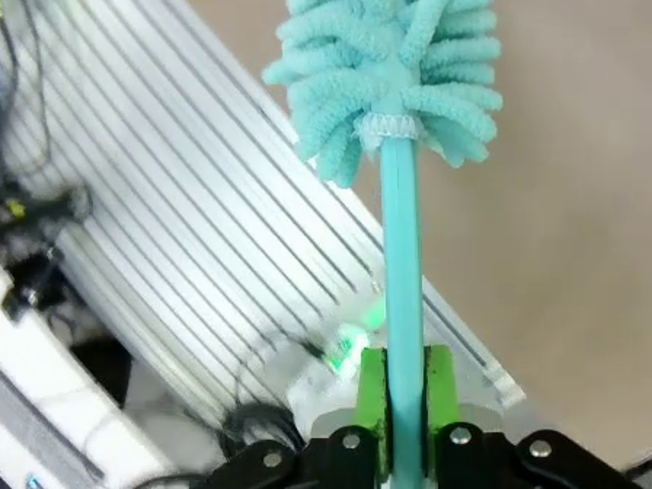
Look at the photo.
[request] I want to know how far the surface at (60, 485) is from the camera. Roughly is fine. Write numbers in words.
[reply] eighty-four centimetres
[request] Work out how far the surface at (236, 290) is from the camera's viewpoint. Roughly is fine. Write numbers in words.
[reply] sixty-seven centimetres
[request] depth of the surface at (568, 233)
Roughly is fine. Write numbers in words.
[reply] thirty-eight centimetres
